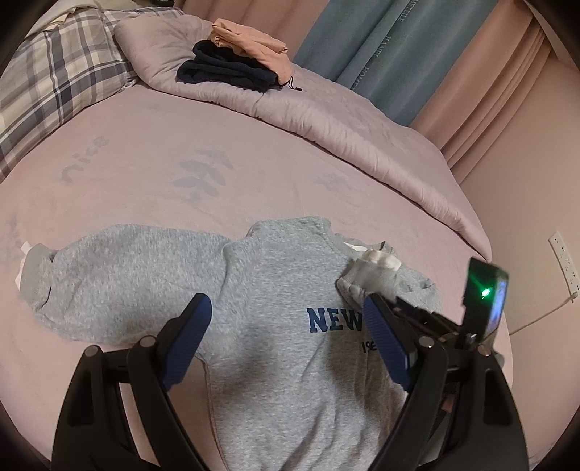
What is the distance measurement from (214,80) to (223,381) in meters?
0.618

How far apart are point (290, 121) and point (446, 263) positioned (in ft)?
1.895

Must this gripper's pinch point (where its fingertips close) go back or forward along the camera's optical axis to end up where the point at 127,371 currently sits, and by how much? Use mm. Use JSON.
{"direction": "back", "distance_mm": 75}

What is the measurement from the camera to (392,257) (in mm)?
272

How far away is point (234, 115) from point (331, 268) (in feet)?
1.440

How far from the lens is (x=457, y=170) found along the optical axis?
128.0cm

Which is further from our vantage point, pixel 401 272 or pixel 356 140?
pixel 356 140

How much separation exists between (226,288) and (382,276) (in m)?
0.184

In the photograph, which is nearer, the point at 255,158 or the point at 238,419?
the point at 238,419

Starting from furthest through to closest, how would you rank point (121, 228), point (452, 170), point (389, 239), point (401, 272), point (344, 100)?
1. point (452, 170)
2. point (344, 100)
3. point (389, 239)
4. point (401, 272)
5. point (121, 228)

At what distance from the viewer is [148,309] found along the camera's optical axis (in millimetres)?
183

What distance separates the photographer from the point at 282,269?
0.930 feet

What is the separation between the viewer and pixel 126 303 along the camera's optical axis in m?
0.174

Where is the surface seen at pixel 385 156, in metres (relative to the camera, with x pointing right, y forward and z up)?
(0.270, 0.562, 0.232)

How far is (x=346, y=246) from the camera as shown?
351 mm

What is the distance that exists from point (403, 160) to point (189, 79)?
697 mm

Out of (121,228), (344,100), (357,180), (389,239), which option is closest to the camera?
(121,228)

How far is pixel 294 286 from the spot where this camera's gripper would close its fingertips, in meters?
0.150

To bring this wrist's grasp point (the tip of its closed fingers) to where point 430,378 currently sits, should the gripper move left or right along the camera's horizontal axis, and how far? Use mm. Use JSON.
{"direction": "right", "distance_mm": 45}

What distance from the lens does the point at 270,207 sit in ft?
1.157

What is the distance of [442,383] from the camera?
1.85 inches

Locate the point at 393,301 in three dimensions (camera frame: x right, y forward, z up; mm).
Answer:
(113, 219, -69)

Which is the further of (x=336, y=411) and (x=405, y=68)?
(x=405, y=68)

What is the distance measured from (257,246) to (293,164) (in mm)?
260

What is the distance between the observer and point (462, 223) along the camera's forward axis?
647 mm

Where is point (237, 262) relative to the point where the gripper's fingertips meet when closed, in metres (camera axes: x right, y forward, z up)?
(-0.058, 0.108, 0.008)

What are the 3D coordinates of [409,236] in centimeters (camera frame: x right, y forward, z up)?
(29.8, 50.2, 0.6)
